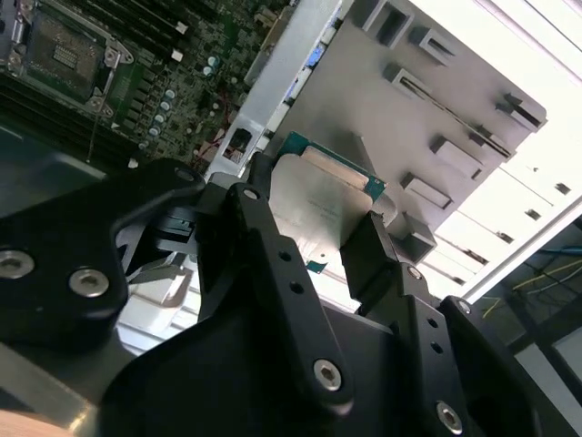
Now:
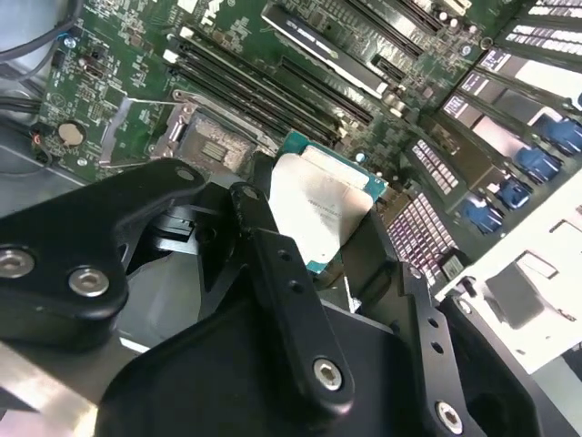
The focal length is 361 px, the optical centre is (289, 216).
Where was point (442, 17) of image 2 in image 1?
out of view
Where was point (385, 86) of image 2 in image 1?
out of view
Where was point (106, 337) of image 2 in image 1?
on the gripper
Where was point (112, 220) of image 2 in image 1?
on the gripper
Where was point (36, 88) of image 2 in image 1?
out of view
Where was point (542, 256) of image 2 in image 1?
[433, 182]
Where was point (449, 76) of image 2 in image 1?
out of view
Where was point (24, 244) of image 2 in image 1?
on the gripper
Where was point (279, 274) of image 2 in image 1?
on the gripper
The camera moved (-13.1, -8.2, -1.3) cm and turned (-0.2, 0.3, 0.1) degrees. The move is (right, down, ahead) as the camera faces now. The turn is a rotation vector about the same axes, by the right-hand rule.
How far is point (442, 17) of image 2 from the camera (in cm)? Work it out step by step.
Same point in image 1: out of view, so can't triangulate
Depth ≈ 26.0 cm
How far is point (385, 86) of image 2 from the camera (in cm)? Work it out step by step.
Same point in image 1: out of view, so can't triangulate
Depth ≈ 23.4 cm
